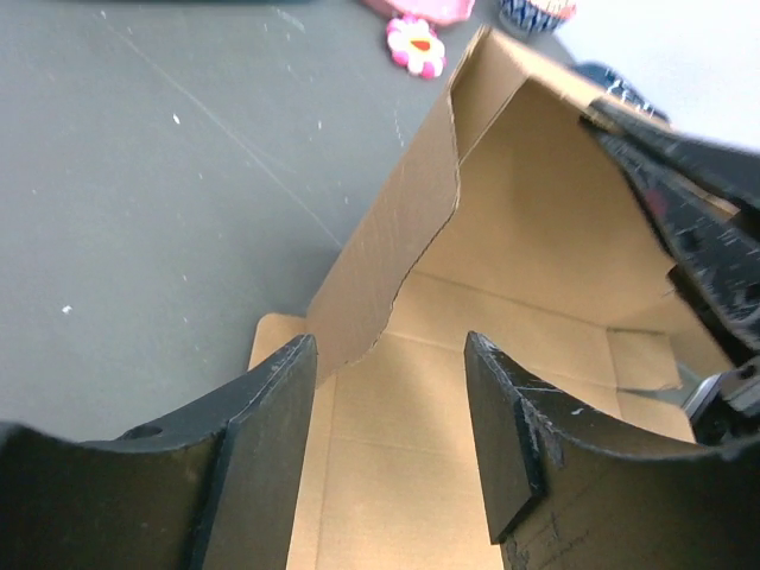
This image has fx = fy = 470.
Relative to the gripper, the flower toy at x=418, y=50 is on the right.
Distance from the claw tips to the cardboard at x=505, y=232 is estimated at 19.3cm.
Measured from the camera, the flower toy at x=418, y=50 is 47.9cm away.
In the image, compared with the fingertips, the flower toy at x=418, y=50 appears higher.
